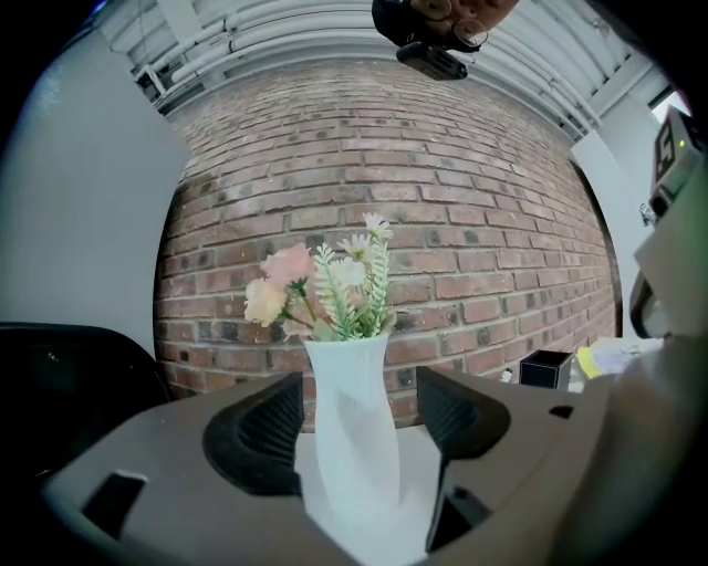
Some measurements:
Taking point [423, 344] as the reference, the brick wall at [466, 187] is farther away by 5.8 cm.
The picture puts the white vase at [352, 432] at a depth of 12.1 cm.
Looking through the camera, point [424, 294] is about 32.5 cm away.
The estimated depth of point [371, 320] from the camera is 13.3 cm.
